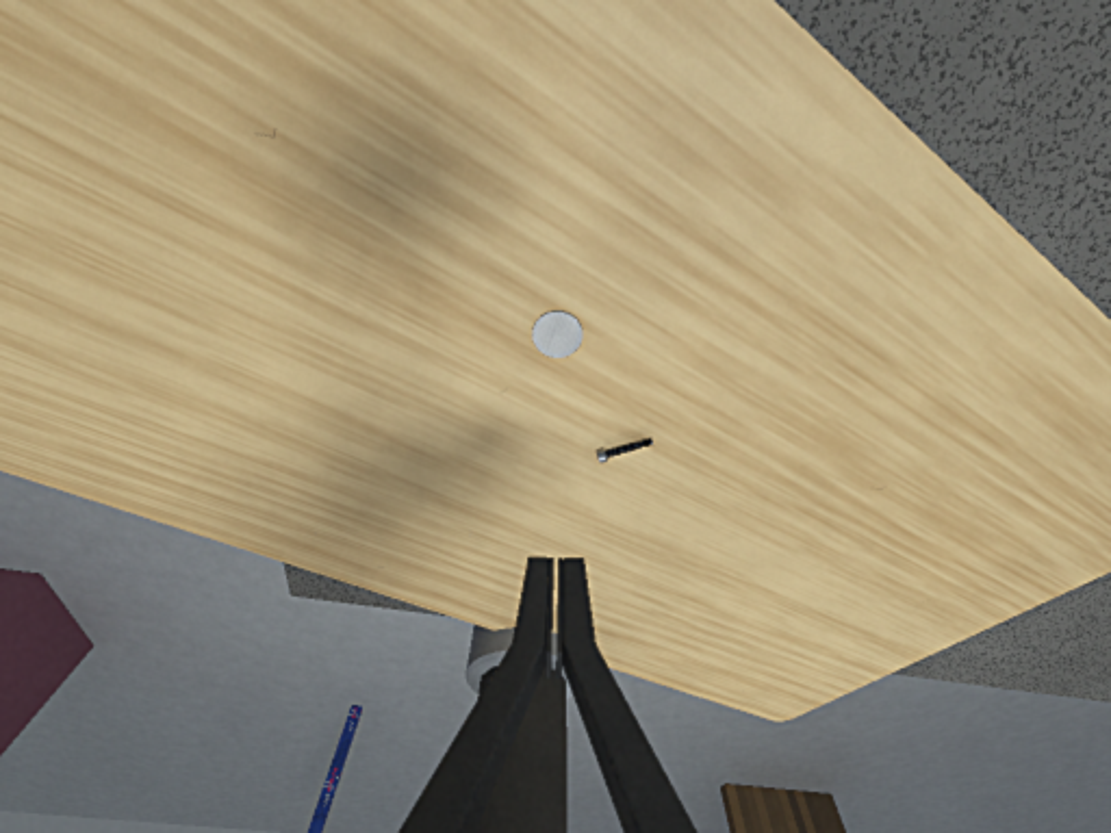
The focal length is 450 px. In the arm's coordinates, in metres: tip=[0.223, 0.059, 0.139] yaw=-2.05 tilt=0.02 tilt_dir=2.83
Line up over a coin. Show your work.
Coin: pixel (556, 335)
Spot straight below the gripper: (559, 379)
Error right in the picture ≈ -0.002 m
Error up in the picture ≈ 0.024 m
Picture right, in the arm's axes = (cos(yaw), sin(yaw)) = (cos(-2.05), sin(-2.05)) = (-0.461, -0.887)
Picture up, in the arm's axes = (-sin(yaw), cos(yaw)) = (0.887, -0.461)
Move = error right × picture right + error up × picture up = -0.002 × (-0.461, -0.887) + 0.024 × (0.887, -0.461) = (0.022, -0.009) m
New position = tip + move = (0.223, 0.059) + (0.022, -0.009) = (0.245, 0.050) m
Length of the move = √(0.022² + (-0.009)²) = 0.024 m
Lined up to begin with (within 0.02 m)? 0.024 ≥ 0.02, so no
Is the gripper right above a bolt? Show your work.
Bolt: pixel (623, 450)
Spot straight below the gripper: (559, 379)
Error right in the picture ≈ 0.033 m
Error up in the picture ≈ -0.038 m
Picture right, in the arm's axes = (cos(yaw), sin(yaw)) = (cos(-2.05), sin(-2.05)) = (-0.461, -0.887)
Picture up, in the arm's axes = (-sin(yaw), cos(yaw)) = (0.887, -0.461)
Move = error right × picture right + error up × picture up = 0.033 × (-0.461, -0.887) + (-0.038) × (0.887, -0.461) = (-0.049, -0.012) m
New position = tip + move = (0.223, 0.059) + (-0.049, -0.012) = (0.174, 0.047) m
Length of the move = √((-0.049)² + (-0.012)²) = 0.050 m
Lined up (within 0.02 m)? 0.050 ≥ 0.02, so no
